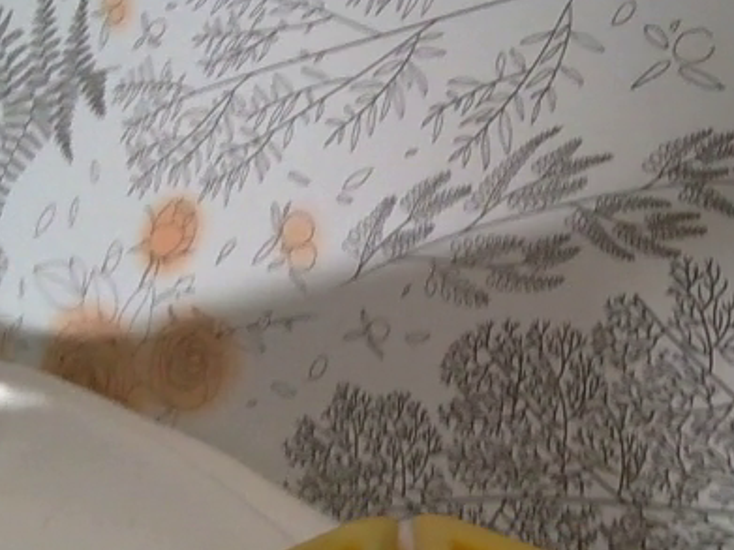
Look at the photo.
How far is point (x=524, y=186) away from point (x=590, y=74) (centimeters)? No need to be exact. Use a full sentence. From point (x=524, y=186) to point (x=590, y=74) it is 3 centimeters.
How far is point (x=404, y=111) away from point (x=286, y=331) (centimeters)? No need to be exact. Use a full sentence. From point (x=404, y=111) to point (x=286, y=331) it is 7 centimeters.
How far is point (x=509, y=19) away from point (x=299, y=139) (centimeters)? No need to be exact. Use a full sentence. From point (x=509, y=19) to point (x=299, y=139) it is 6 centimeters.
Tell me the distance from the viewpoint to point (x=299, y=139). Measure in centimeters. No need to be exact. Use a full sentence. Point (x=299, y=139) is at a depth of 20 centimeters.
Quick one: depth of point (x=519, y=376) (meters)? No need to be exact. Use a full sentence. The estimated depth of point (x=519, y=376) from the camera is 0.17 meters.
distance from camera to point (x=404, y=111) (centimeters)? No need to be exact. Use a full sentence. From the lens, point (x=404, y=111) is about 19 centimeters away.
